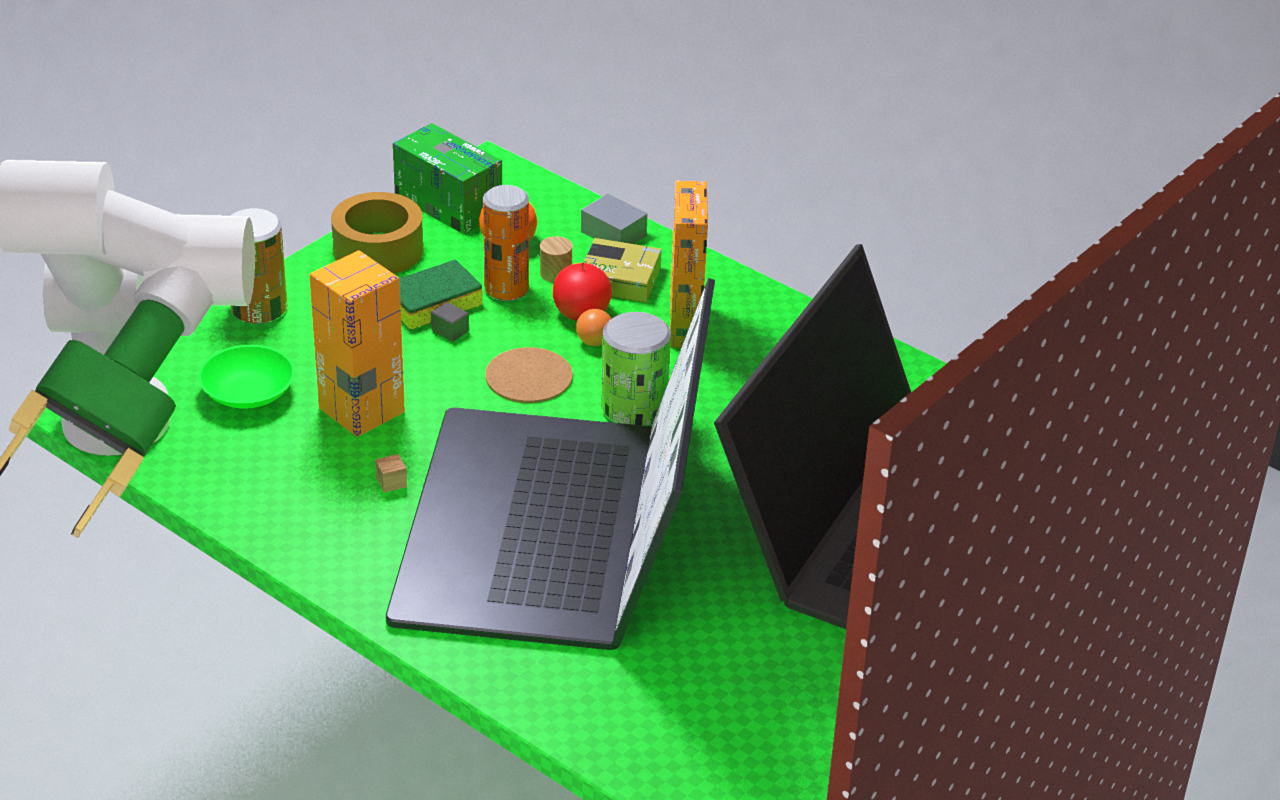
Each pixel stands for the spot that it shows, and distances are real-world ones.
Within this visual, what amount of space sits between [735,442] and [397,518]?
395mm

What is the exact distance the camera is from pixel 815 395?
7.951 feet

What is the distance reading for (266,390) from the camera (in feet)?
8.590

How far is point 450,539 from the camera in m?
2.420

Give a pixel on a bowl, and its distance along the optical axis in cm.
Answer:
[246,375], 263.8 cm

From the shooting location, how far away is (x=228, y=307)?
2745 mm

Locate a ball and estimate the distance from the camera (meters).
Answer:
(592,326), 2.678 meters

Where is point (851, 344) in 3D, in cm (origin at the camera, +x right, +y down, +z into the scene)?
(22.4, -5.9, 249.0)

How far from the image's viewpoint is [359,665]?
3266mm

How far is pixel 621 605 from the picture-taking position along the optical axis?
2323 mm

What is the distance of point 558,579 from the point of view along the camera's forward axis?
237.6 cm

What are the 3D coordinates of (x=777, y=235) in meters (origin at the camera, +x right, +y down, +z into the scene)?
(0.242, -0.289, 4.133)

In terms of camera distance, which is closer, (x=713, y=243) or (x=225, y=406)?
(x=225, y=406)

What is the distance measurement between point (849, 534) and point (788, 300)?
1.420 feet

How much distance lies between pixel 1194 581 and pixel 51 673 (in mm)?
1607

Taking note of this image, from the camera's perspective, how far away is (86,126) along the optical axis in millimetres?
4348

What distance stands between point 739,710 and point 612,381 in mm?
457

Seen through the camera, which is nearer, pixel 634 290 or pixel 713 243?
pixel 634 290

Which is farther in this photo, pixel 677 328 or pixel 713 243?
pixel 713 243
